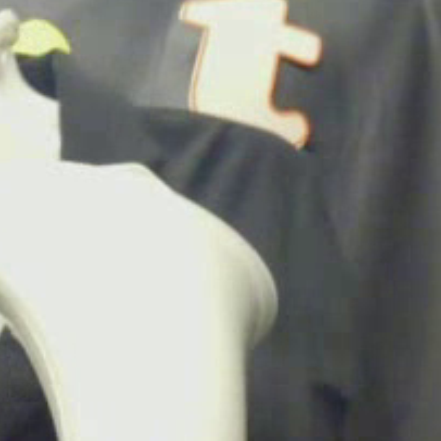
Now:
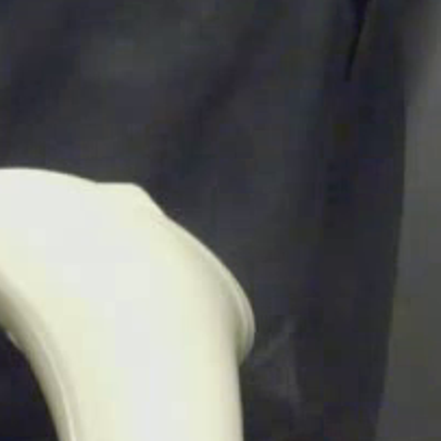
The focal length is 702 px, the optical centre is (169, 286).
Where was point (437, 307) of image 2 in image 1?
out of view
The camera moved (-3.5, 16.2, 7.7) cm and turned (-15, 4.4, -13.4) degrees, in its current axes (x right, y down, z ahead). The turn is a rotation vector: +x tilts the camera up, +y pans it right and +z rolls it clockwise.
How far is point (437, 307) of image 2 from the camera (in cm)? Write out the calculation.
In image 1: out of view, so can't triangulate
Estimated depth ≈ 82.0 cm
